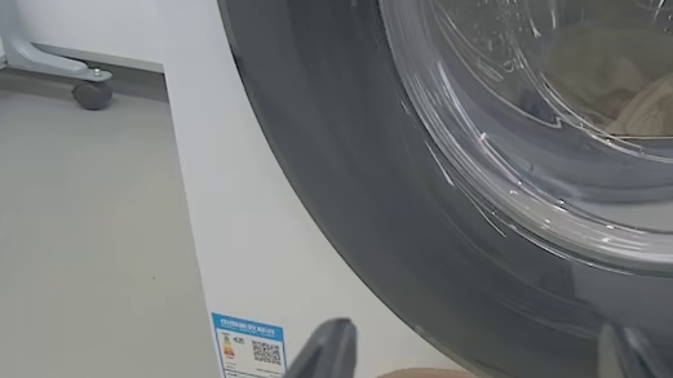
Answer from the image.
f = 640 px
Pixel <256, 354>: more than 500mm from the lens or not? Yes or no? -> yes
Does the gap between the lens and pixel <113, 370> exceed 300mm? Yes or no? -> yes
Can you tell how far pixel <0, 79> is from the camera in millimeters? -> 1413mm
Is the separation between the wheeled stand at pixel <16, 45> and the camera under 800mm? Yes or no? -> no
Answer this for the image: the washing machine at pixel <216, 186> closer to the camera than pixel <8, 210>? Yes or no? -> yes
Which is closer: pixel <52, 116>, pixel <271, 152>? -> pixel <271, 152>
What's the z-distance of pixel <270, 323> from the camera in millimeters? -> 566mm
